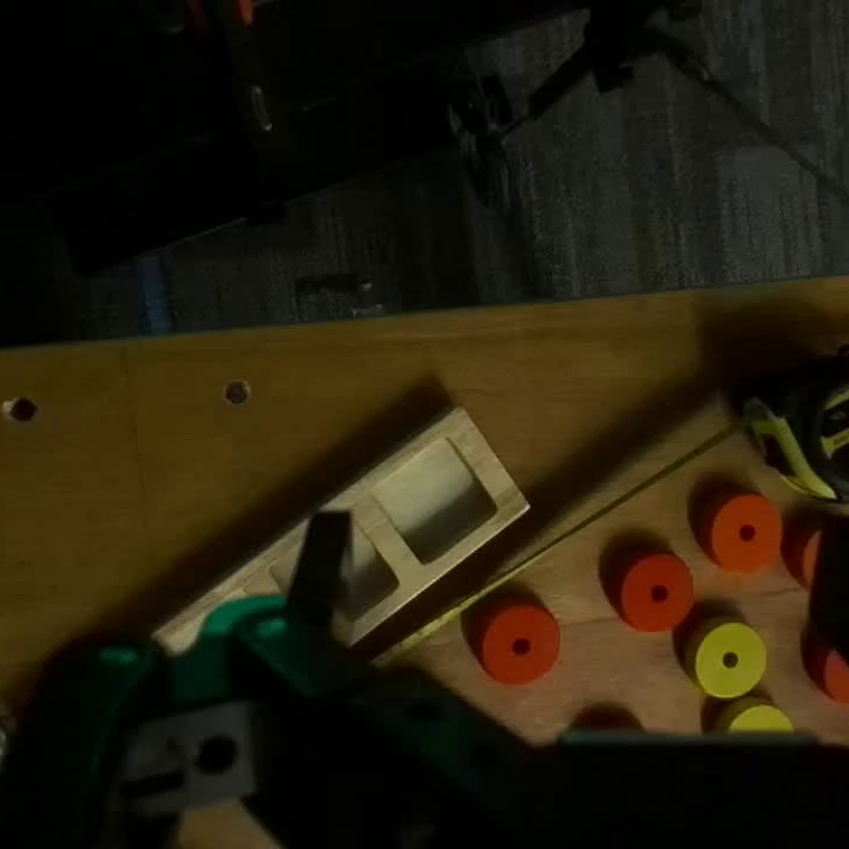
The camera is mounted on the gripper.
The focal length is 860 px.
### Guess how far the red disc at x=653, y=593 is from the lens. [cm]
around 38.6 centimetres

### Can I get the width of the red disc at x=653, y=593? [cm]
around 3.7 centimetres

